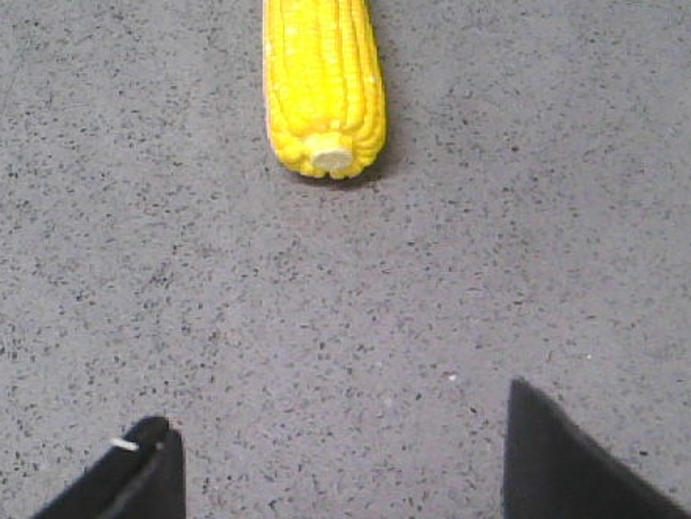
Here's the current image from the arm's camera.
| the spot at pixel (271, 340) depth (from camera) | 11.7 in. |
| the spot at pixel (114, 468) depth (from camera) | 3.7 in. |
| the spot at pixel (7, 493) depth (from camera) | 10.3 in. |
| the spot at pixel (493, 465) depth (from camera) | 10.7 in. |
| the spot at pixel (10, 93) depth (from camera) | 14.4 in. |
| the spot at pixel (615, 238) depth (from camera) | 12.9 in. |
